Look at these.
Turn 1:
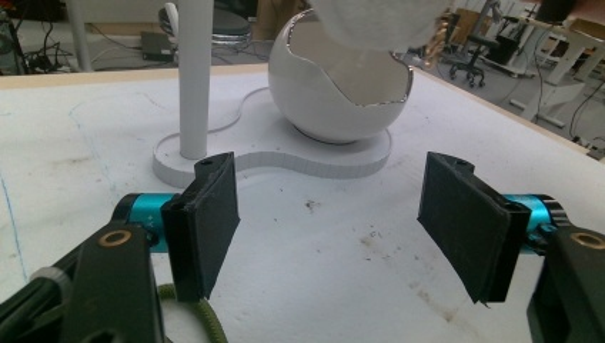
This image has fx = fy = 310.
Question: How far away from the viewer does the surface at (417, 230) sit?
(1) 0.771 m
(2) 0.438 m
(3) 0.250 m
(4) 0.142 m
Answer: 3

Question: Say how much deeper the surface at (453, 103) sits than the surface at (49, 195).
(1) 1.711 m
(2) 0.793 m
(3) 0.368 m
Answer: 3

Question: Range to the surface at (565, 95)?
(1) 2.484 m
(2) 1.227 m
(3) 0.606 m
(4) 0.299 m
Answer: 1

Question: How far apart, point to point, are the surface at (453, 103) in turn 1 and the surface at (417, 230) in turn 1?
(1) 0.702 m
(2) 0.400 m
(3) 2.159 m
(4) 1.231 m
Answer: 2

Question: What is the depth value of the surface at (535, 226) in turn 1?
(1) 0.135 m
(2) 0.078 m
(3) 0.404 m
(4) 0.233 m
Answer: 2

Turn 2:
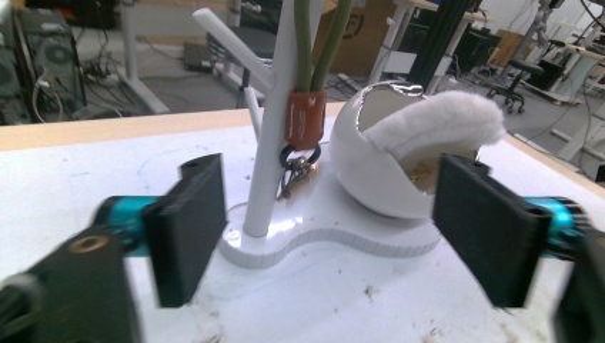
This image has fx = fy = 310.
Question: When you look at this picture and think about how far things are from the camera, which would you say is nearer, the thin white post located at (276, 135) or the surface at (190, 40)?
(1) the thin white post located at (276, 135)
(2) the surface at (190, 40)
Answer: 1

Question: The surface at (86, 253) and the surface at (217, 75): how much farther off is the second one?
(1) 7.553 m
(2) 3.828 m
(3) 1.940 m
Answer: 3

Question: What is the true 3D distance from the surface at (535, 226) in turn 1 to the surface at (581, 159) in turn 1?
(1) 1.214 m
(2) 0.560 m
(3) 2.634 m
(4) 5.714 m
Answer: 2

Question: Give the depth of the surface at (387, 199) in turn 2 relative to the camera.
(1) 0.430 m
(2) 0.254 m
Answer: 2

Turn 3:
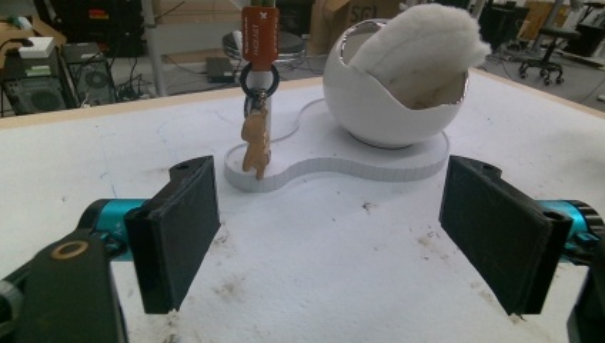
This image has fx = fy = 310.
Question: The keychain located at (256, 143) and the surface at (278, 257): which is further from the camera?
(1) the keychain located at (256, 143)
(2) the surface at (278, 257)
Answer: 1

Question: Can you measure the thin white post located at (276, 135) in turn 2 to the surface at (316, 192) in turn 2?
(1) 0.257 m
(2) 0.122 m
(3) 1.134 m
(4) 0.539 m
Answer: 2

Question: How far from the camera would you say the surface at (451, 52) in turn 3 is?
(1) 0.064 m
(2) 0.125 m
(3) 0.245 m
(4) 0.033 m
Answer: 3

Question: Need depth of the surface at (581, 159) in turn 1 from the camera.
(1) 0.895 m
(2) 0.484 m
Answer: 2

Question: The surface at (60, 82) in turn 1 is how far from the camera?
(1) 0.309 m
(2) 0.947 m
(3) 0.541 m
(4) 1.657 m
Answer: 1

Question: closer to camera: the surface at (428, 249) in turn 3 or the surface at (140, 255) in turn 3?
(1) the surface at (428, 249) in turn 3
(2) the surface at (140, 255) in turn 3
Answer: 2

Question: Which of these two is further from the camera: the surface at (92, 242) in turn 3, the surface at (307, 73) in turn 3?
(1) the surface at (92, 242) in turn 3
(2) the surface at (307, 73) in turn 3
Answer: 2

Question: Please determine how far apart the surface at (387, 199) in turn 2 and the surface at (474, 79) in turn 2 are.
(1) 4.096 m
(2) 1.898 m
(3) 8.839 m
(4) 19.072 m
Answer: 1

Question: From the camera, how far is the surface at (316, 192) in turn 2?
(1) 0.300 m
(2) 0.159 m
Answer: 1

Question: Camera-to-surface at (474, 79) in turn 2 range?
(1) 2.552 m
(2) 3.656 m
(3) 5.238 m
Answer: 2

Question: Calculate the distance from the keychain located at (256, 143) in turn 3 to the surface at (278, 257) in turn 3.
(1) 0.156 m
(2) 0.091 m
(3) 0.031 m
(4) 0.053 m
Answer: 2

